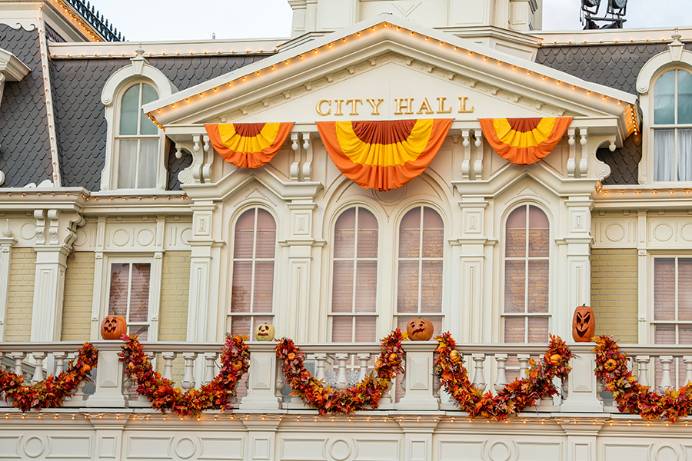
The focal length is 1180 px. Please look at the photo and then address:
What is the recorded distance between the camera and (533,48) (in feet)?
74.5

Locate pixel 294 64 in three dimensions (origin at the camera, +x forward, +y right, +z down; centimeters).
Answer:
(2047, -89, -290)

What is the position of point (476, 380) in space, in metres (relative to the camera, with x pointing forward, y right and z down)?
(17.56, 1.95, 2.25)

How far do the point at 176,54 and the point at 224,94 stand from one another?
127 inches

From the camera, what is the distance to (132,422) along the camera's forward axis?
1820 cm

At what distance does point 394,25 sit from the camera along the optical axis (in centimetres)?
2019

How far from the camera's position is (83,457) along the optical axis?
18.2 metres

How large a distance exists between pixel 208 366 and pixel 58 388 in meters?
2.34

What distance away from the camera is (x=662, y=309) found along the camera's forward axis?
20.4 metres

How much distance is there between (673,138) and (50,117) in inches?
460

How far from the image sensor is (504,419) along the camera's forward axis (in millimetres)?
17312

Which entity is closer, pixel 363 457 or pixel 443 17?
pixel 363 457

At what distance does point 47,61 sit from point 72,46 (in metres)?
0.62

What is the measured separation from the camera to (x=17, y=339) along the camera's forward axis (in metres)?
21.8

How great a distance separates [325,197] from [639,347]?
6.19 m

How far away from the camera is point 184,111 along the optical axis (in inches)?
816

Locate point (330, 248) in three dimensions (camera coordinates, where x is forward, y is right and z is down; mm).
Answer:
(20562, -276, 316)

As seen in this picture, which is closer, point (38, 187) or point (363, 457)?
point (363, 457)

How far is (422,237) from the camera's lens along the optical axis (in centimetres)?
2042

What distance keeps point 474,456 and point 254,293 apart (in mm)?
5305
